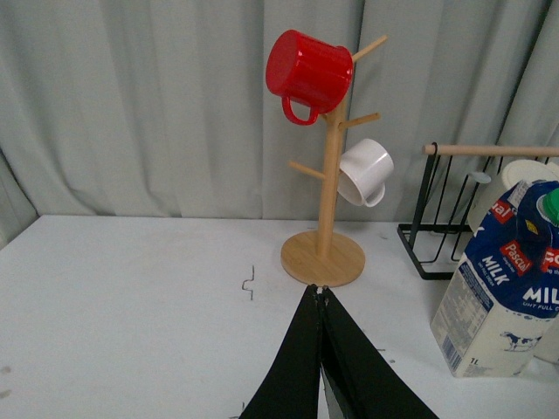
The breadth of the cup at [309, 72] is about 9 cm.
